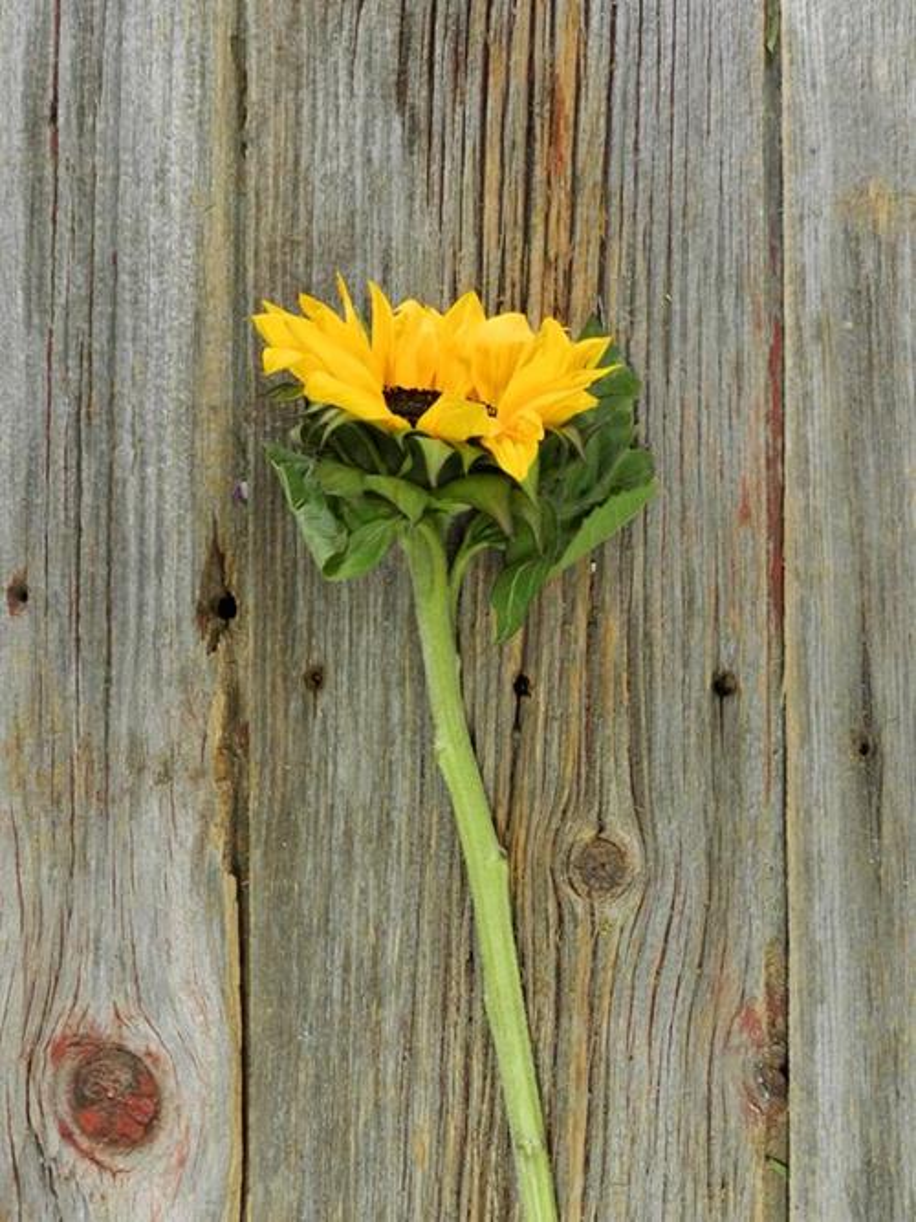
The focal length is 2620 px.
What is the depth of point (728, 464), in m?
0.751
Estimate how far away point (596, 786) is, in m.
0.750
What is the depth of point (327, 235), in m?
0.749
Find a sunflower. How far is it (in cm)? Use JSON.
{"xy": [436, 369], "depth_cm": 69.7}
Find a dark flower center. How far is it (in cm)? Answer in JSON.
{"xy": [414, 402], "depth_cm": 69.6}
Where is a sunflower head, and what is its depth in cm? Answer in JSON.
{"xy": [453, 436], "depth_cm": 68.2}
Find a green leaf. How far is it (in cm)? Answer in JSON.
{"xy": [308, 504], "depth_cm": 70.7}
